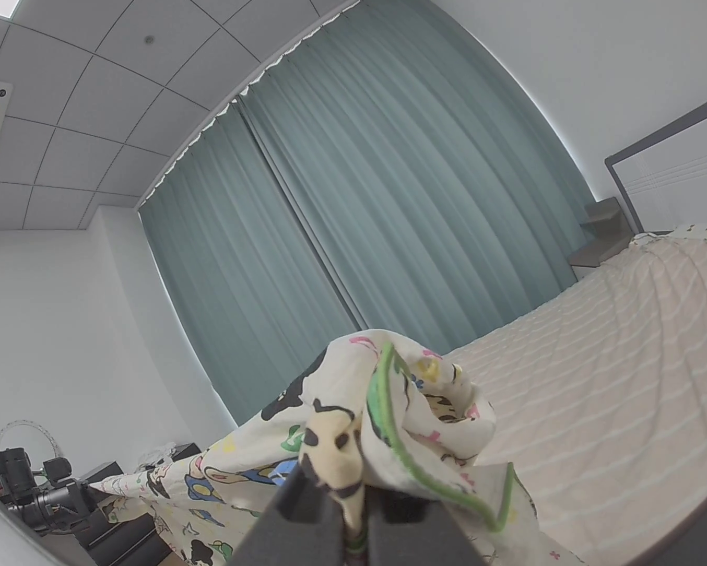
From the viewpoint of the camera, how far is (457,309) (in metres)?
1.622

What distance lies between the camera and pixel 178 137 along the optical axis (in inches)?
77.21

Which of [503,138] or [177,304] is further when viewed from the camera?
[177,304]

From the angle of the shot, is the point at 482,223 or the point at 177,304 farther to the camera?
the point at 177,304

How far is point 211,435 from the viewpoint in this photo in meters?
1.980

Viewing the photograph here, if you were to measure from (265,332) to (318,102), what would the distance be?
178.2cm

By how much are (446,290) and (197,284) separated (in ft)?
6.731

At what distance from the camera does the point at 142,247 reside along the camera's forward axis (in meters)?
2.275

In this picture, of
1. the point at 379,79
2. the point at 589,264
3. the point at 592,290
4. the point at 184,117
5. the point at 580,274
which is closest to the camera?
the point at 592,290

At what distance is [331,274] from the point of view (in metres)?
1.805

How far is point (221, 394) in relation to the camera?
224.6cm

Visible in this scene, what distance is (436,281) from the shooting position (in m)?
1.639

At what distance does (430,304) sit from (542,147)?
1.235 metres

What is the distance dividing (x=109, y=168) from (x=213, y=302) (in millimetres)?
1535

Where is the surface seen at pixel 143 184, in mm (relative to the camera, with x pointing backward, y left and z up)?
(-2161, 2089, 983)

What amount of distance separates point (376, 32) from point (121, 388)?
3488mm

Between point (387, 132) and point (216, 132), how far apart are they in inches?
58.70

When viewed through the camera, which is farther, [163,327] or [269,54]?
[163,327]

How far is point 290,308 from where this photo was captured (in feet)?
6.407

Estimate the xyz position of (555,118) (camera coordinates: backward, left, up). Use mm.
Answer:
(-1221, -1209, 970)

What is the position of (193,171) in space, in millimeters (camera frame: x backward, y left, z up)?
(-2093, 1433, 1001)

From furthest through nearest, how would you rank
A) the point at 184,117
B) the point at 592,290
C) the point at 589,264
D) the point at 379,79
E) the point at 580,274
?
the point at 184,117, the point at 379,79, the point at 580,274, the point at 589,264, the point at 592,290

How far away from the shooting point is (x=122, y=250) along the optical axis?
2046 mm
